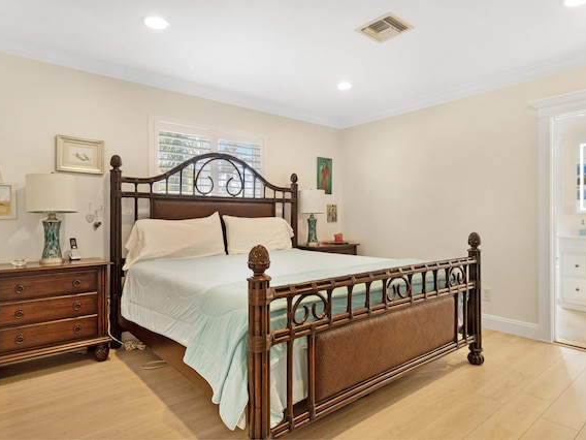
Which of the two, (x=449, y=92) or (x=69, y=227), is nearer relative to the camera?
(x=69, y=227)

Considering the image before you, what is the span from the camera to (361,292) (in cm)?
206

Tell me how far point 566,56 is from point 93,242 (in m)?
4.35

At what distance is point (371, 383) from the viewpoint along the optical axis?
2014 mm

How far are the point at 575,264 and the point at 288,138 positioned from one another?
12.4 ft

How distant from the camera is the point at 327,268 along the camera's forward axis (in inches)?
106

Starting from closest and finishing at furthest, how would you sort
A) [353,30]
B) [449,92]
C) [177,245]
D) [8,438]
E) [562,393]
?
[8,438] → [562,393] → [353,30] → [177,245] → [449,92]

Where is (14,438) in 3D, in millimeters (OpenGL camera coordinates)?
(-1404, -1103, -1921)

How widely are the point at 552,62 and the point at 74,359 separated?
15.4ft

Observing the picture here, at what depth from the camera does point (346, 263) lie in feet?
9.67

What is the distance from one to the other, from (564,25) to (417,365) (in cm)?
257

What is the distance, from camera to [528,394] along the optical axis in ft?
7.50

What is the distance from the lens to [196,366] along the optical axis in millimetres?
1869

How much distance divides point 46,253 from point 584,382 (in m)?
3.93

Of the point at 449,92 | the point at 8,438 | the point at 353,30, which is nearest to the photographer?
the point at 8,438

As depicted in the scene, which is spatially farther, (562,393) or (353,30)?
(353,30)

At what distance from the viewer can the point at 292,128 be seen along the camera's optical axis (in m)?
4.74

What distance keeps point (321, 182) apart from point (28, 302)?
3438 millimetres

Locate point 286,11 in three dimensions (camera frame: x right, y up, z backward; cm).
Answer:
(-4, 138, -247)

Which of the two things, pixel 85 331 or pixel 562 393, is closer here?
pixel 562 393

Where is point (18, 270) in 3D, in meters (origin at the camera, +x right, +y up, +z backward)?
(-1.88, -0.34, -2.61)

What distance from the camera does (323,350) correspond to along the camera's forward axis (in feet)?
5.92

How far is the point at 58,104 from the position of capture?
315 cm
